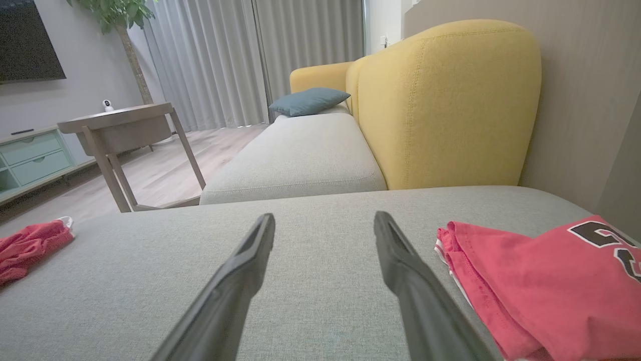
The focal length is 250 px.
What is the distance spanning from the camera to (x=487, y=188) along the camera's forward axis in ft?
1.64

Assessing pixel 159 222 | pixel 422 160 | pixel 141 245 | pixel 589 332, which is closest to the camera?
pixel 589 332

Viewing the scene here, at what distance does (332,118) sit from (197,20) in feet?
10.39

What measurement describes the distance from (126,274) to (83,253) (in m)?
0.15

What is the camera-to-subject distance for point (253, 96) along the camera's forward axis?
12.016ft

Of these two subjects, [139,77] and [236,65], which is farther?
[236,65]

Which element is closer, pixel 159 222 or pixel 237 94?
pixel 159 222

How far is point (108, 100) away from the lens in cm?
272.9

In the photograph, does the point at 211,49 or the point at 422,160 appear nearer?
the point at 422,160

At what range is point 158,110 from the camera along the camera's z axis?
1.09 meters

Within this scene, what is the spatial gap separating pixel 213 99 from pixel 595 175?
4.18m

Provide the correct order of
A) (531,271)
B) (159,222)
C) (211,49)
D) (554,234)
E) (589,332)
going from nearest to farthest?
(589,332), (531,271), (554,234), (159,222), (211,49)

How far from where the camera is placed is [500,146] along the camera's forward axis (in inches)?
21.95

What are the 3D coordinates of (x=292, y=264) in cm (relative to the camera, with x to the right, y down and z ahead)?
(-3.7, 8.4, 32.1)

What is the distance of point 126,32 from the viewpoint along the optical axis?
9.291 feet

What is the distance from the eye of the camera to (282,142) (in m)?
0.98

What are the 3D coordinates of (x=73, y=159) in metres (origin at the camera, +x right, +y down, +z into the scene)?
(-2.099, -0.349, 2.010)

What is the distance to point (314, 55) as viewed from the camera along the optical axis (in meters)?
3.40

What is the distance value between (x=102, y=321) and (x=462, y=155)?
0.70m

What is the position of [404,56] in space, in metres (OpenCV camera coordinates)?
(0.196, -0.335, 0.570)

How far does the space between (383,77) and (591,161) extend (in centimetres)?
53.3

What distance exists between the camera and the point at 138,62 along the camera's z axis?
2998 millimetres

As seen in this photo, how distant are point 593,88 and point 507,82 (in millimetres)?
141
